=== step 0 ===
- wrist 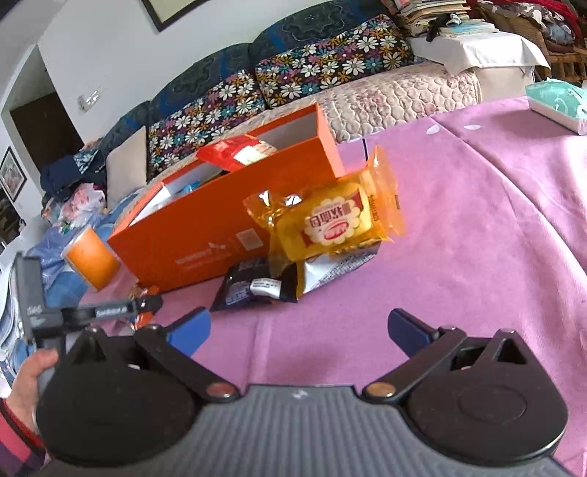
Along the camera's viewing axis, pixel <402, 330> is 11.0cm out.
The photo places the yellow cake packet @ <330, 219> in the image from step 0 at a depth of 19.1cm.
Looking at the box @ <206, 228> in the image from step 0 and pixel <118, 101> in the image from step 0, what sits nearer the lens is the box @ <206, 228> in the image from step 0.
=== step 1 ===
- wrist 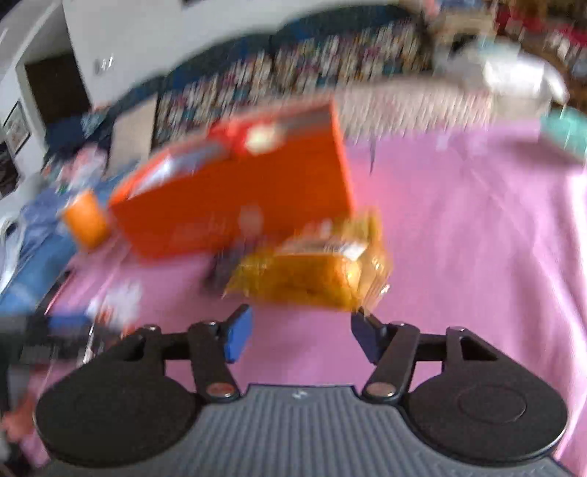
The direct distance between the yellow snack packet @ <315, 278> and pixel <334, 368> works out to 7.3cm.
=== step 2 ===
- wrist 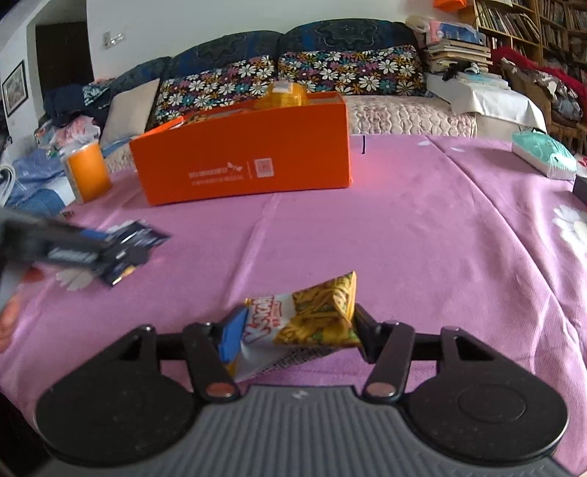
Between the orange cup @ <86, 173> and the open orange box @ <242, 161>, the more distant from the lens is the orange cup.
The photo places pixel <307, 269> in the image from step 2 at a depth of 21.0cm.
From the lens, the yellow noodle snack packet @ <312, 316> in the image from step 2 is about 12.3cm away.
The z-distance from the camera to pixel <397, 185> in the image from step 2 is 31.4cm.
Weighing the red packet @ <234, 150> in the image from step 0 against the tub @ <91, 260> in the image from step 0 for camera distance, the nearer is the red packet.
